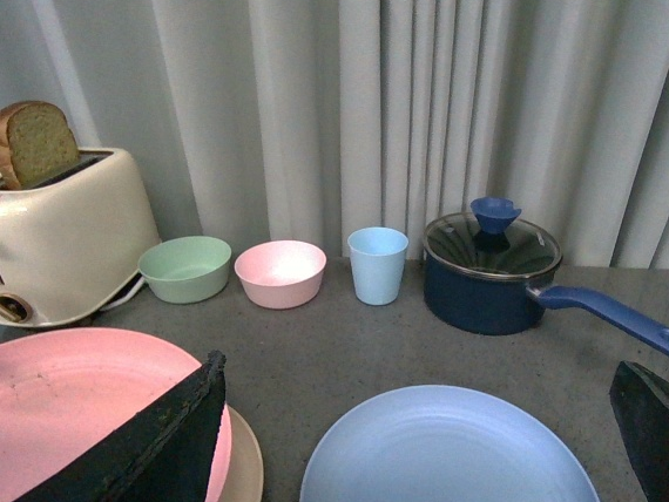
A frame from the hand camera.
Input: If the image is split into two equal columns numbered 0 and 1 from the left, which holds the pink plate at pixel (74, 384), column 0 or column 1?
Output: Column 0
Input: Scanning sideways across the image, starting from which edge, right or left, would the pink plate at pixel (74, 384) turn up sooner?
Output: Left
